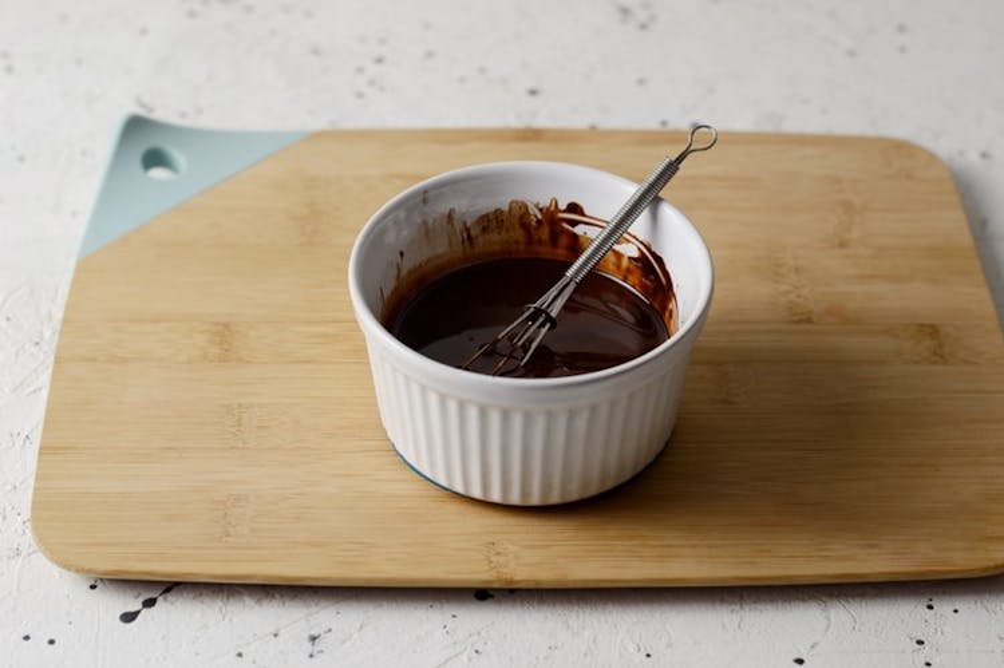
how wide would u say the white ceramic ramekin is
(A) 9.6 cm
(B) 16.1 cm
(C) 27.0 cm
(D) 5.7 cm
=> A
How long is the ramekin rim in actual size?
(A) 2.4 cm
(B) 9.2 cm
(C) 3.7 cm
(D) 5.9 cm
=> B
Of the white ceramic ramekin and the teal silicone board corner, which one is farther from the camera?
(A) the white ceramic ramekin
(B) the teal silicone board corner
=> B
